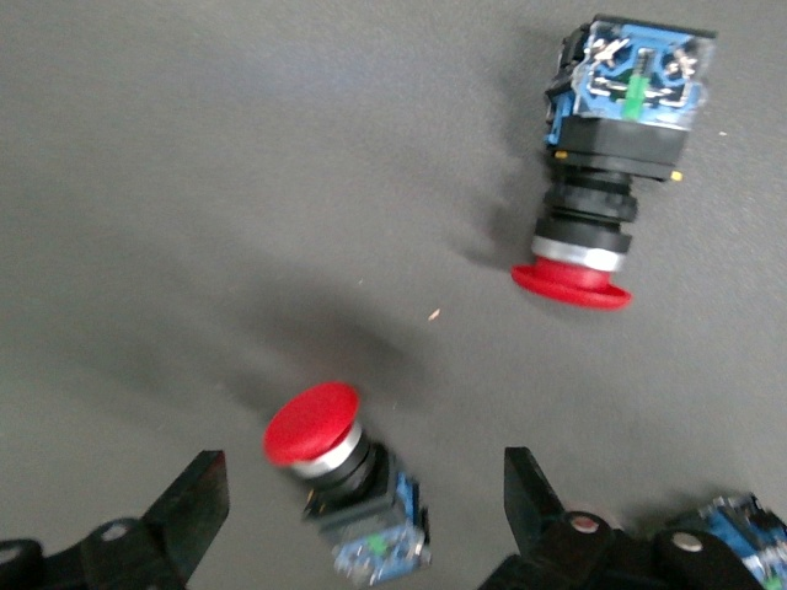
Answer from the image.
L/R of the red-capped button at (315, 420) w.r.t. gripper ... left
